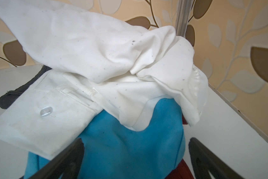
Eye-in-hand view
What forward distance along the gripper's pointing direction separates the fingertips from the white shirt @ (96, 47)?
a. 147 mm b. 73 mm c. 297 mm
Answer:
b
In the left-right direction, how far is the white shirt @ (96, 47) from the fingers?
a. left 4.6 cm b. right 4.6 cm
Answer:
a
